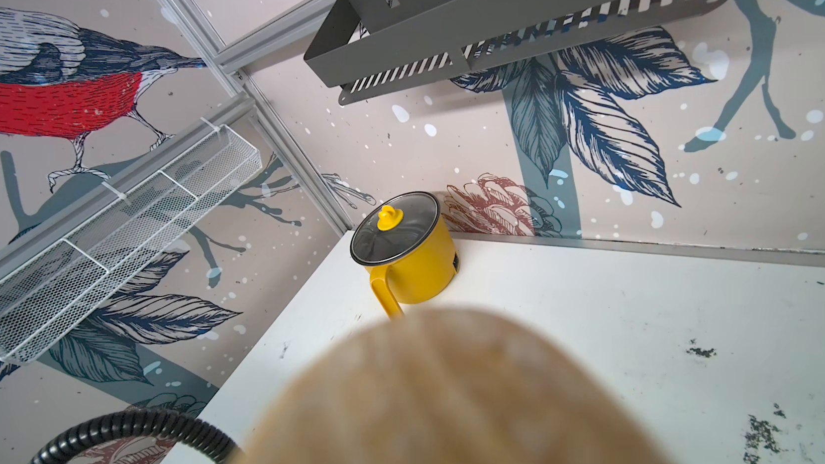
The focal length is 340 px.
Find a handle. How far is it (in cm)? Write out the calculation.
Position in the image: (377, 277)
Edges: (376, 266), (392, 318)
Span in the image = sqrt((392 - 376)^2 + (318 - 266)^2) = 54 px
True span ≈ 8.6 cm
Distance from the camera = focal length * true span / span in the image = 340 * 8.6 / 54 = 54.1 cm
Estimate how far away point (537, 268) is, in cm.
56.4
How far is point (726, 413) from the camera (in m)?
0.348
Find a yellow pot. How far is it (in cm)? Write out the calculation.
Position in the image: (404, 246)
Edges: (381, 207), (435, 295)
Span in the image = sqrt((435 - 381)^2 + (295 - 207)^2) = 103 px
True span ≈ 16.9 cm
Distance from the camera = focal length * true span / span in the image = 340 * 16.9 / 103 = 55.8 cm
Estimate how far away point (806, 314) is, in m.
0.377
